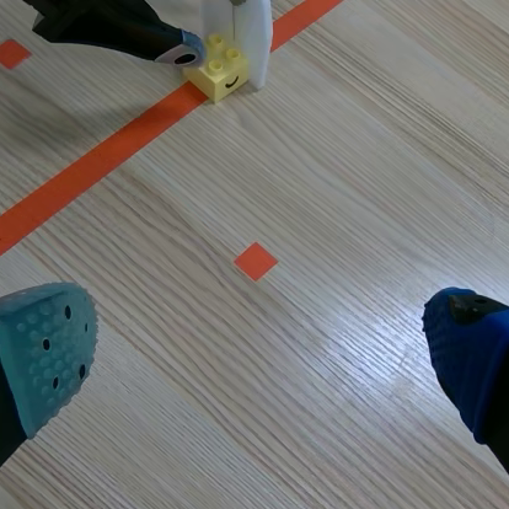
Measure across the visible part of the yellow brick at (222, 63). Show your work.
Physical span ≈ 3.6 cm
Edges: (201, 89), (236, 48)
Span in the image = √((236 − 201)² + (89 − 48)²) = 54 px
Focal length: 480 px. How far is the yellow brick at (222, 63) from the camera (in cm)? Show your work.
Depth = focal length × physical span / span in the image = 480 × 3.6 / 54 = 32.0 cm
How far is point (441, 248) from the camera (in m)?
0.328
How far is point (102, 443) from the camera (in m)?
0.245
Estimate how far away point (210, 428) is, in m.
0.258
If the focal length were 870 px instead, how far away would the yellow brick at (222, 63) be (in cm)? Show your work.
Depth = focal length × physical span / span in the image = 870 × 3.6 / 54 = 58.0 cm
